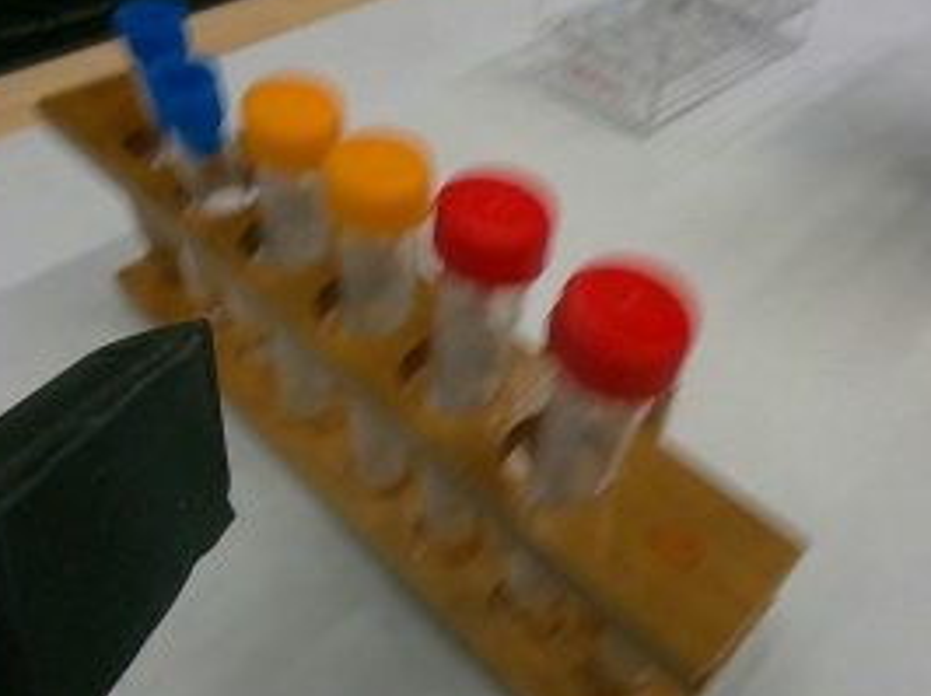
* **the red cap near x=621, y=334 observed depth:** 4 inches
